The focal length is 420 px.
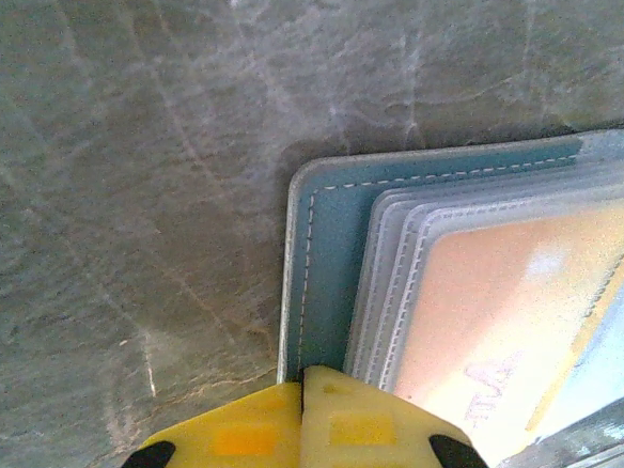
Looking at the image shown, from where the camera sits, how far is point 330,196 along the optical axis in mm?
67

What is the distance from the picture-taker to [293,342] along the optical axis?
0.081 metres

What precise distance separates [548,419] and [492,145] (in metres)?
0.092

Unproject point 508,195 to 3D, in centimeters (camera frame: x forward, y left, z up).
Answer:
(7.1, -3.3, 0.7)

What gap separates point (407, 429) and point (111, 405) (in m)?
0.054

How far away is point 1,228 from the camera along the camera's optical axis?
0.176 ft

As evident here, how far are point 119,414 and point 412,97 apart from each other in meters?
0.078

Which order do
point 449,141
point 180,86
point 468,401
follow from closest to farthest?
point 180,86, point 449,141, point 468,401

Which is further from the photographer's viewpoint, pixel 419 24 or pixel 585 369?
pixel 585 369

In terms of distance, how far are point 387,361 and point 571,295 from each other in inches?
1.65

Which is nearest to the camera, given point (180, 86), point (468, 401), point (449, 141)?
point (180, 86)

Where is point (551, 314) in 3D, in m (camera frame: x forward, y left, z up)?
(0.090, -0.050, -0.017)

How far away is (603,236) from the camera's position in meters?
0.081

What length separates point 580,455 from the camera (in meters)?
0.208

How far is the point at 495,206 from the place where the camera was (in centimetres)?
6.9

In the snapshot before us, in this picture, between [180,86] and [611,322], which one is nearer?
[180,86]

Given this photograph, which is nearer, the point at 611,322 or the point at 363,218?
the point at 363,218

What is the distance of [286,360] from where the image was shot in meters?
0.084

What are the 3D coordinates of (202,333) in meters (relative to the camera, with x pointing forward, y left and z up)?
(0.076, 0.020, -0.018)

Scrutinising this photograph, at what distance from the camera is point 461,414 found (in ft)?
0.329

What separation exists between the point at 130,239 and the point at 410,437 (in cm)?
5.1

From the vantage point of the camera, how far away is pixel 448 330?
0.262ft

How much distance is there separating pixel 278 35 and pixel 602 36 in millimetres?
61
